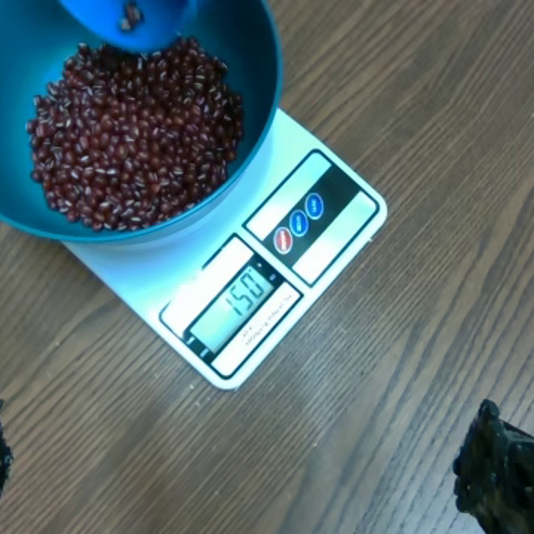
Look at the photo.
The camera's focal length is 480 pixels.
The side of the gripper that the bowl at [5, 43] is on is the left.
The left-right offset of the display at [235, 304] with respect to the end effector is 4 mm left.
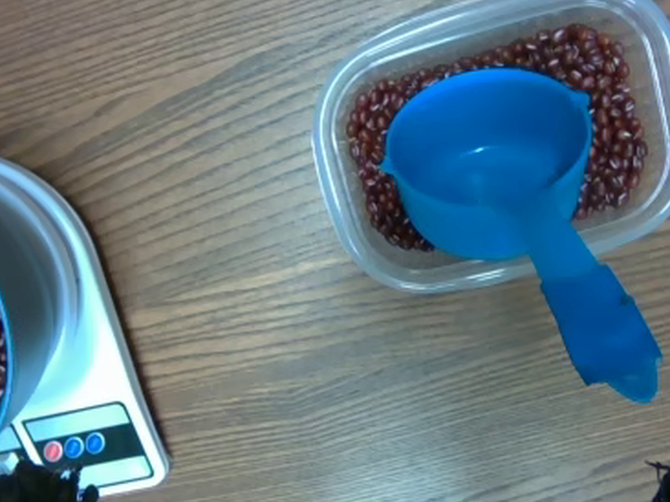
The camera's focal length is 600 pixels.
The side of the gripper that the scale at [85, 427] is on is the left.
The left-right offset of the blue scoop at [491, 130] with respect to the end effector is 59 mm right.
